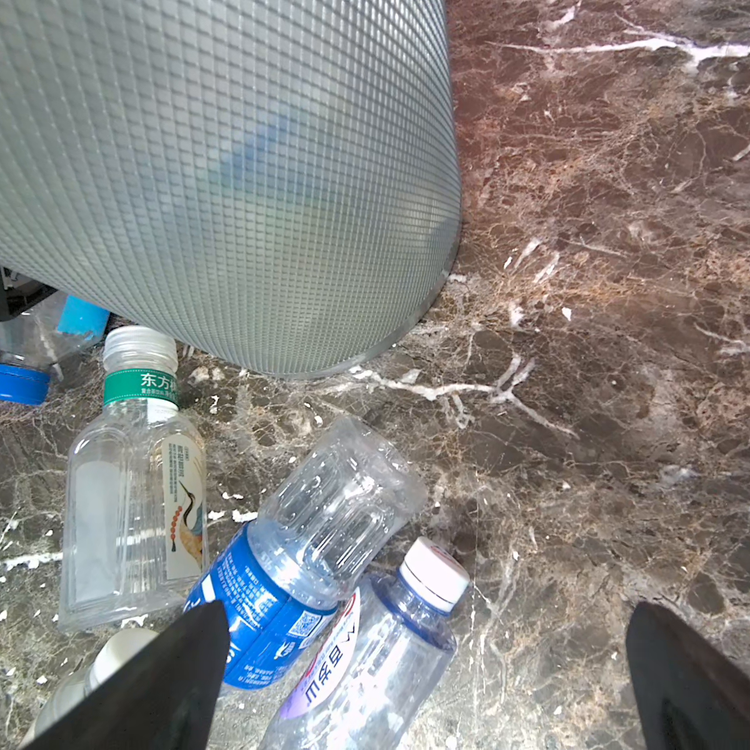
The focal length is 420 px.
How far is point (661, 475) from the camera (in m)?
0.225
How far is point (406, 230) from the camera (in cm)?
21.2
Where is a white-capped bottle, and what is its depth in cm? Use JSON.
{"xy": [387, 655], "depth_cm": 18.3}
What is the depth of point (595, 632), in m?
0.214
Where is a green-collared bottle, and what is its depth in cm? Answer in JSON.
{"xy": [128, 507], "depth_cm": 22.3}
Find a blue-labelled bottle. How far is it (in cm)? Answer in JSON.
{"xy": [270, 585], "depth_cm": 19.1}
